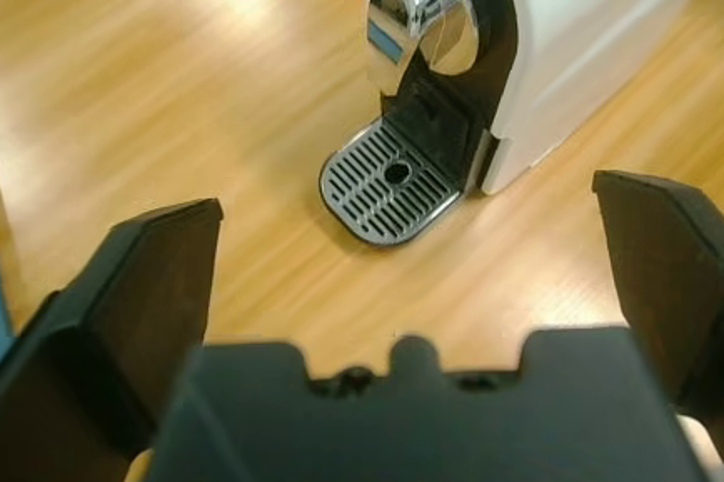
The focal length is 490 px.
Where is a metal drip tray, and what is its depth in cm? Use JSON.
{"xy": [382, 187], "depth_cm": 34.5}
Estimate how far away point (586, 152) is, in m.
0.384
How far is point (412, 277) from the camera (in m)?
0.348
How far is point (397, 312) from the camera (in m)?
0.340
